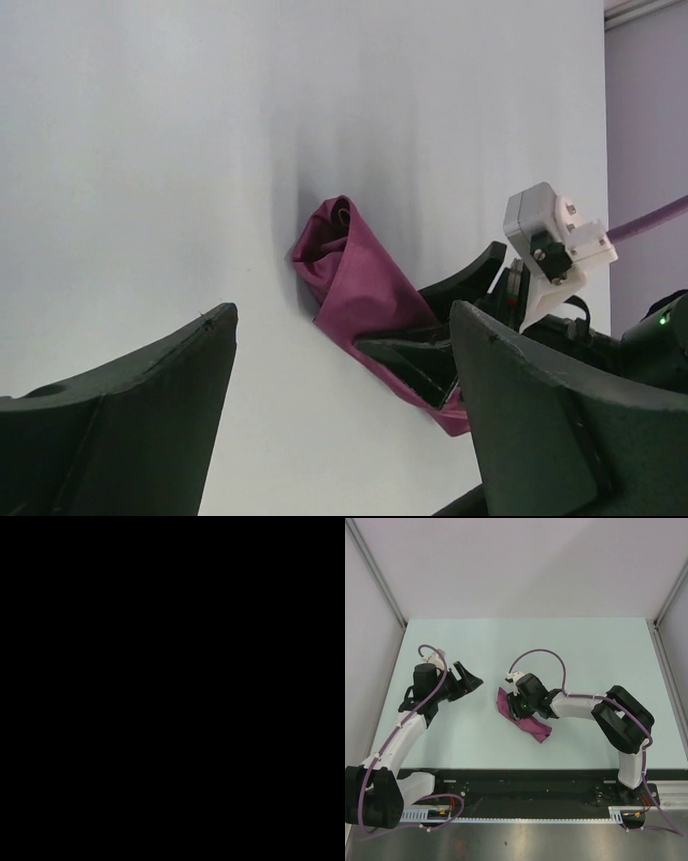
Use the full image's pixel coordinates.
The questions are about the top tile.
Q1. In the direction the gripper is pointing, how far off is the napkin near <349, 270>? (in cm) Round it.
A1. 9 cm

